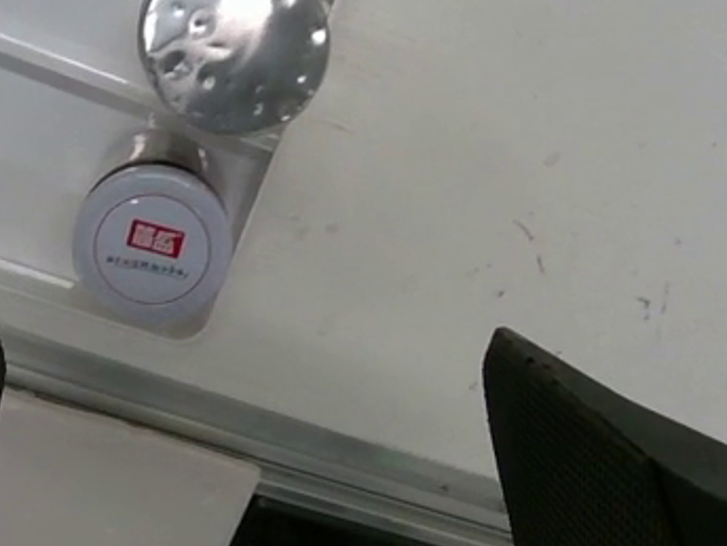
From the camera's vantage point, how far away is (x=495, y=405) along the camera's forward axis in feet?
0.47

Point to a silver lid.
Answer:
[233,37]

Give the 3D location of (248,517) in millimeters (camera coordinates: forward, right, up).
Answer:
(467, -66, -138)

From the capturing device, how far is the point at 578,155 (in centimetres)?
44.2

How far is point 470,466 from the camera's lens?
488 millimetres

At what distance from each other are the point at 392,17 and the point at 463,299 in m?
0.15

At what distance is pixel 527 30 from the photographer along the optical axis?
0.42 meters

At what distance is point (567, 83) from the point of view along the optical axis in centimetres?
42.9

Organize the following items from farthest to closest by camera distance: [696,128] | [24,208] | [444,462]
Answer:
[444,462] → [696,128] → [24,208]

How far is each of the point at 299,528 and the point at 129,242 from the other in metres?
0.23

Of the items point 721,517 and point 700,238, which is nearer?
point 721,517

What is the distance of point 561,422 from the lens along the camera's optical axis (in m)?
0.11

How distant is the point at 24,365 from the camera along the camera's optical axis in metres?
0.42

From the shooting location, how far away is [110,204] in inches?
11.88

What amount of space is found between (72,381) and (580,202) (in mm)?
285

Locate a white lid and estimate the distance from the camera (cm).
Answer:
(153,242), 31.0 cm

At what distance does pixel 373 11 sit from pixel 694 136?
18.4 cm

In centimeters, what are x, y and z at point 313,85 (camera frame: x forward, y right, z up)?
(25.1, -1.5, 5.7)

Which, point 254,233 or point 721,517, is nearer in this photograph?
point 721,517
